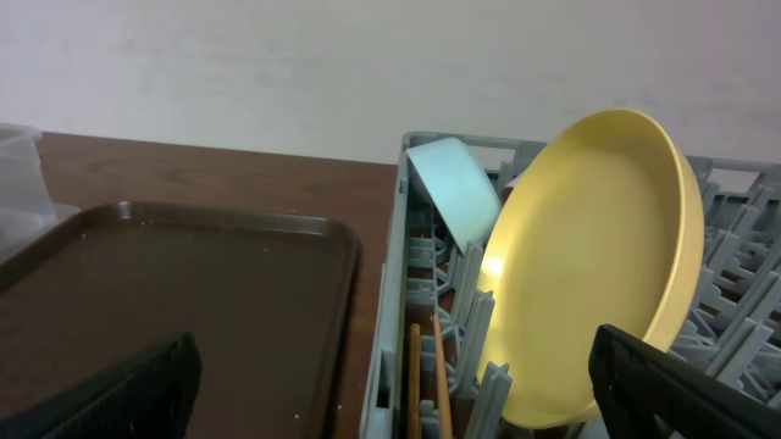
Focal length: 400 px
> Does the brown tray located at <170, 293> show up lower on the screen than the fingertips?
No.
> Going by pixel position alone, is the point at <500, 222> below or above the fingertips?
The point at <500, 222> appears above the fingertips in the 2D image.
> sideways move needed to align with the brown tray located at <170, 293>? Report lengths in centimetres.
For the brown tray located at <170, 293>: 18.7 cm left.
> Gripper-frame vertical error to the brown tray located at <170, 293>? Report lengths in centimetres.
In the end effector's frame, the vertical correction needed to align with the brown tray located at <170, 293> is 12.7 cm down.
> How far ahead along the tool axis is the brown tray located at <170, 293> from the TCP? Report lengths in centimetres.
Something like 20.6 cm.
